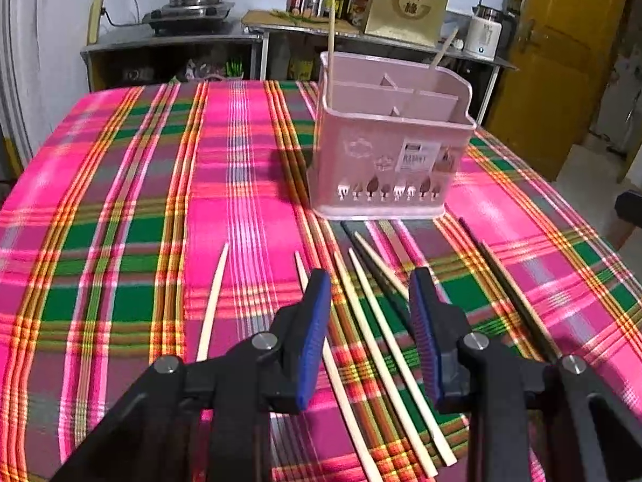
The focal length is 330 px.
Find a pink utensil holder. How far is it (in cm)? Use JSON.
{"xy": [395, 131], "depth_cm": 28.4}
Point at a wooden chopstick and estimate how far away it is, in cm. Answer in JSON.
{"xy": [365, 458], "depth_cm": 15.0}
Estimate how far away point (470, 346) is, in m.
0.08
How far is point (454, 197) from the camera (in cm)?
39.4
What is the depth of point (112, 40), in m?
0.87
